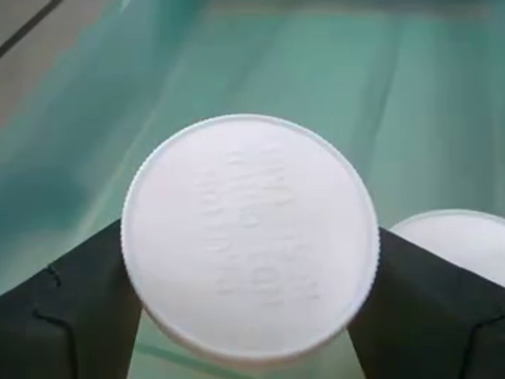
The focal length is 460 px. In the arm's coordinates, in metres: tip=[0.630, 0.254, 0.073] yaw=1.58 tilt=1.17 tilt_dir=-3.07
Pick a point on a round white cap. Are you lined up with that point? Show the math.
Round white cap: at (487, 244)
Spot straight below the gripper: (238, 226)
Gap right in the image ~ 0.054 m
Gap up in the image ~ -0.008 m
Image right, in the arm's axes = (cos(yaw), sin(yaw)) = (cos(1.58), sin(1.58)) = (-0.009, 1.000)
Image up, in the arm's axes = (-sin(yaw), cos(yaw)) = (-1.000, -0.009)
Move = gap right * image right + gap up * image up = 0.054 * (-0.009, 1.000) + (-0.008) * (-1.000, -0.009) = (0.008, 0.054) m
Target = tip + move = (0.630, 0.254) + (0.008, 0.054) = (0.638, 0.308) m
Length of the move = sqrt(0.008**2 + 0.054**2) = 0.055 m
Lined up (within 0.02 m)? 0.055 >= 0.02, so no
